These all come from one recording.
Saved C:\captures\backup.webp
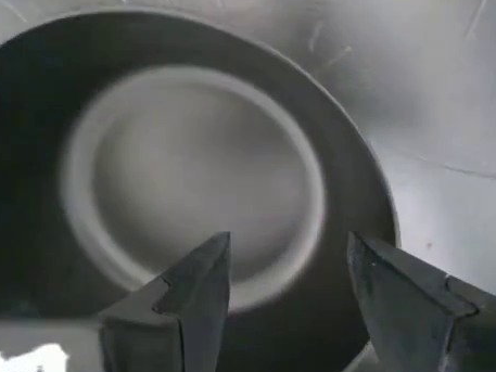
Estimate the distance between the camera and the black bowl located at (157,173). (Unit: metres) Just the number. 0.175
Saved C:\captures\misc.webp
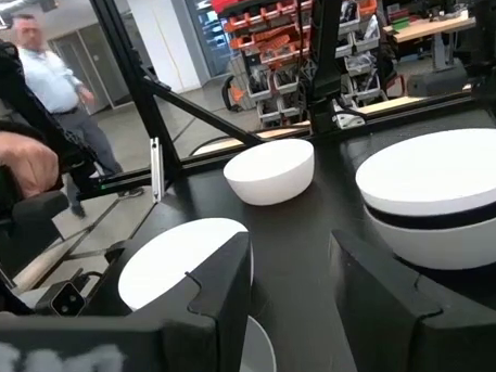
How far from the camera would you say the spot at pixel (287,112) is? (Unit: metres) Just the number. 2.318
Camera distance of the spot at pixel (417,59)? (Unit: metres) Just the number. 3.474
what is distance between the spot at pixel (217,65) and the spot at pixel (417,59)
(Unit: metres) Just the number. 2.707
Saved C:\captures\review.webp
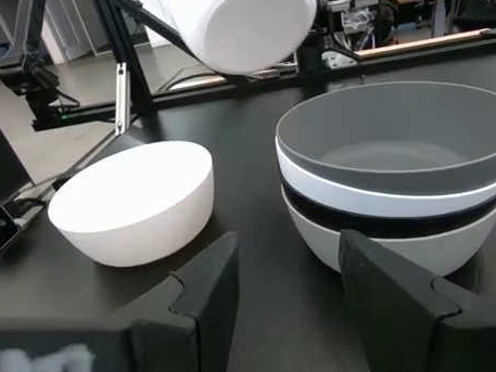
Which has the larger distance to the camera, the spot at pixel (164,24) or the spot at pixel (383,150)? spot at pixel (164,24)
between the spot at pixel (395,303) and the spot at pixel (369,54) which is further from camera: spot at pixel (369,54)
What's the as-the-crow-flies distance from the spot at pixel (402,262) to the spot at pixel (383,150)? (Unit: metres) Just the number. 0.244
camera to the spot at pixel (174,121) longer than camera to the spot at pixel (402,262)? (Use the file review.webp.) yes
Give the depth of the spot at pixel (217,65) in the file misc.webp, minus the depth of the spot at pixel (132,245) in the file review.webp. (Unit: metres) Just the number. 4.762
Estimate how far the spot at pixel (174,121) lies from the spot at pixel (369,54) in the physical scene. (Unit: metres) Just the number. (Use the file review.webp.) 0.402
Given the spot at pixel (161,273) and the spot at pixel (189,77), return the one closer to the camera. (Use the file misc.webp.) spot at pixel (161,273)
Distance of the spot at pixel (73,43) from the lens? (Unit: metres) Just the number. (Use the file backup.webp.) 0.114
